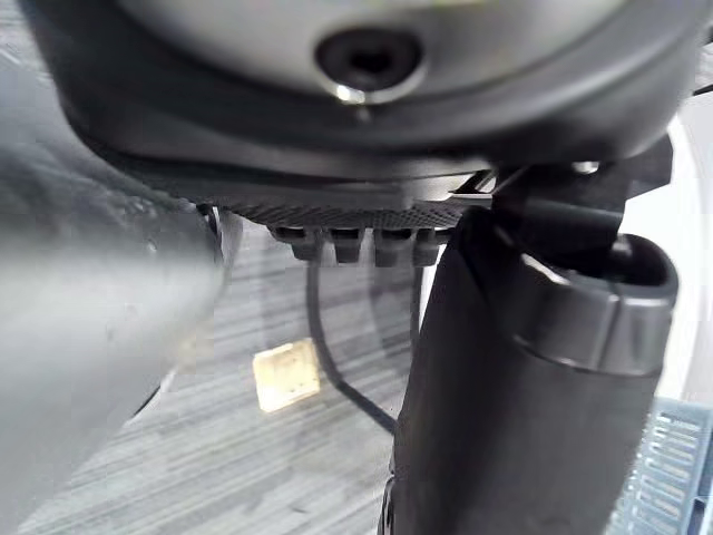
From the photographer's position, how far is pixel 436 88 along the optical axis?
4.5 cm

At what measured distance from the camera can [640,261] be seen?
0.175 feet

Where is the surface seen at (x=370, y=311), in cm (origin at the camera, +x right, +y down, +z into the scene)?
(0.1, 6.0, 78.6)

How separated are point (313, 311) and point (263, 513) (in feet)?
1.492

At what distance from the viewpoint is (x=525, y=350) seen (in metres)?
0.048

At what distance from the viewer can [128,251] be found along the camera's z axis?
5.52 inches

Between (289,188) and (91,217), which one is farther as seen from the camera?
(91,217)

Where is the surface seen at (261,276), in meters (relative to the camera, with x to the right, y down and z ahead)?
(-0.215, -0.018, 0.656)

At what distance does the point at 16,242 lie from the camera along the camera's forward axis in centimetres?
9.5

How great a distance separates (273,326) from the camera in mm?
681

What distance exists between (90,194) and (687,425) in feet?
2.665

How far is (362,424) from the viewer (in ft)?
2.687

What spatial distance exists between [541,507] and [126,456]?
750mm

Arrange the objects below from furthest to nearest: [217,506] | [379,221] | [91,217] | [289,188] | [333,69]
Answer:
[217,506], [91,217], [379,221], [289,188], [333,69]

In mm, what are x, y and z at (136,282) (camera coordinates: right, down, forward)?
(-101, -2, 144)

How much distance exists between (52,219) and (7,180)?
0.70 inches

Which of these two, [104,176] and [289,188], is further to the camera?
[104,176]

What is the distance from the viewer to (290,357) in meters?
0.707

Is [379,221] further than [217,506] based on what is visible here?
No

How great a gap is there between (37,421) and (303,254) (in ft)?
0.344

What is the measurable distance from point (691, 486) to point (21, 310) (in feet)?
2.614

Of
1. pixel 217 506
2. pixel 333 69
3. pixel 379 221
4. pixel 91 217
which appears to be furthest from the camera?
pixel 217 506

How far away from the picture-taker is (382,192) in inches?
2.59
